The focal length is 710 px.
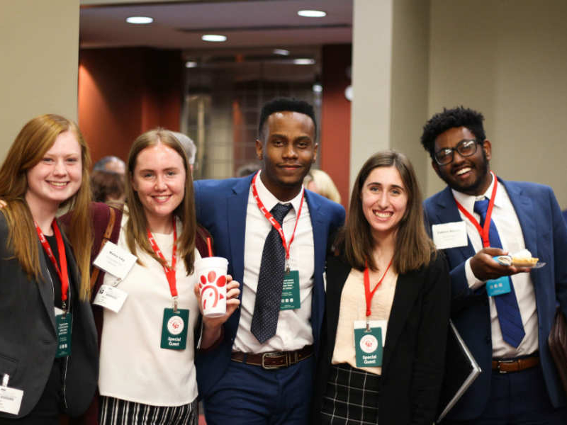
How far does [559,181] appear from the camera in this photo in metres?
6.13

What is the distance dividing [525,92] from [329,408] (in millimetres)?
4494

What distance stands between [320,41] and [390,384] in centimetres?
635

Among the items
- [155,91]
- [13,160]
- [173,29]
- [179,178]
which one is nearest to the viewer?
[13,160]

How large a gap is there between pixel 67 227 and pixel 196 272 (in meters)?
0.46

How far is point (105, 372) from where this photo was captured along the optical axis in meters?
2.41

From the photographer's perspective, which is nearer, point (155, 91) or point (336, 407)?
point (336, 407)

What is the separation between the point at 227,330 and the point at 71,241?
68cm

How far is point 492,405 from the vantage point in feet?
8.99

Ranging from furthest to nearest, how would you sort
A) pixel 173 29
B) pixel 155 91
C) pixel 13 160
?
pixel 155 91
pixel 173 29
pixel 13 160

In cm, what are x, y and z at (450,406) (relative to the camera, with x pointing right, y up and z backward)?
(63, -73, -267)

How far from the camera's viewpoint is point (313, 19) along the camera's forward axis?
699cm

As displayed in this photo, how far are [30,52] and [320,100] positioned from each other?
20.8 feet

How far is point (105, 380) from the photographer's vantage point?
2.40 m

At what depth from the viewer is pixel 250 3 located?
6264mm

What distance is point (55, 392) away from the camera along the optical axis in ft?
7.12

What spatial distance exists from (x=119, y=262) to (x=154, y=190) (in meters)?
0.28

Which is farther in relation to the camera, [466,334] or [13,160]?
[466,334]

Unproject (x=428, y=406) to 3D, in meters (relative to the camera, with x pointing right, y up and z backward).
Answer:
(0.51, -0.68, -2.51)

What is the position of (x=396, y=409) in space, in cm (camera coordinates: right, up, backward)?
(39, -68, -248)

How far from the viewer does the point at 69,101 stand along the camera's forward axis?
2768 millimetres

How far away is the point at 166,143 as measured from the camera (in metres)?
2.57

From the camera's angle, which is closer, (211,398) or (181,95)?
(211,398)
